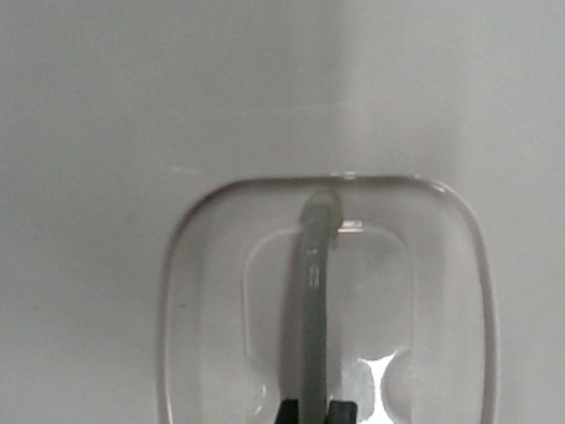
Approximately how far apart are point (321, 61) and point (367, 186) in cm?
3.7

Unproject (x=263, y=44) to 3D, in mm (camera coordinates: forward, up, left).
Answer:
(169, 46, 5)

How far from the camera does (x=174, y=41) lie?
17.1 centimetres

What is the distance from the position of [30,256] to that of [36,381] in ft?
0.128

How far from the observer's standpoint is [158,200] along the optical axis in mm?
178

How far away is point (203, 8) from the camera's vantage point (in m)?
0.169

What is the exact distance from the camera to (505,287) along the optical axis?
16.9 cm

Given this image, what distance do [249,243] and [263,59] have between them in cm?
5.2

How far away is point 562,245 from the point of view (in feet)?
0.553

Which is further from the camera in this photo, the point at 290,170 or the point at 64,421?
the point at 64,421

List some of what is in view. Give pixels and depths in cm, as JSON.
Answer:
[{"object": "thin upright handle", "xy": [315, 271], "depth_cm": 16.5}]

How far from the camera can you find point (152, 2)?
0.170 metres

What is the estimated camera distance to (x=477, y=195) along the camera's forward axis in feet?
0.548

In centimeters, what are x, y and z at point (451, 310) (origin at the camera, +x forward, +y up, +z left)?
(17.0, -2.9, -4.9)

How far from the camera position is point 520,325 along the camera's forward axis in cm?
17.2

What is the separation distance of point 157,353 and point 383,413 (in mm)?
70
